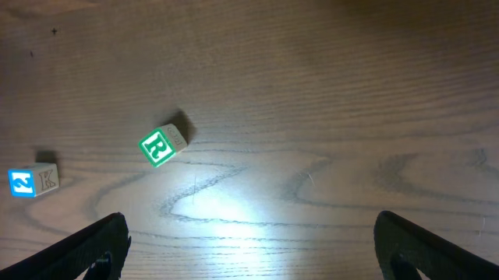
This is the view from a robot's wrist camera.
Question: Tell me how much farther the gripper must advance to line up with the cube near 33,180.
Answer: About 14.9 centimeters.

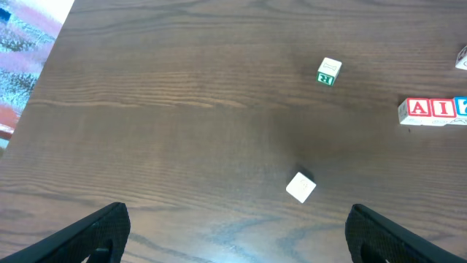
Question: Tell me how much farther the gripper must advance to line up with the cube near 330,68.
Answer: About 32.2 centimeters.

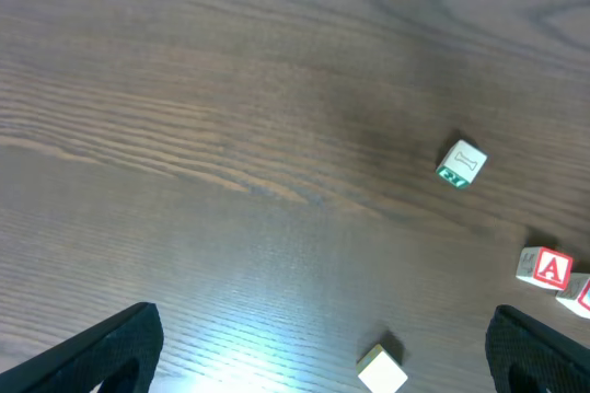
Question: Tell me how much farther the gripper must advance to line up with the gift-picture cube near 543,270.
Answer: About 17.6 centimeters.

